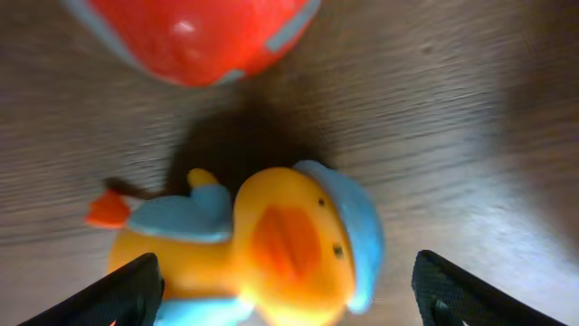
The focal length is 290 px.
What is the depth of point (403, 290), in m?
0.15
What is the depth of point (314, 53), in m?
0.10
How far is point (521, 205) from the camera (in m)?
0.12
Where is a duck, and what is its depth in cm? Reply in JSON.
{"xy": [276, 253], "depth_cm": 8.4}
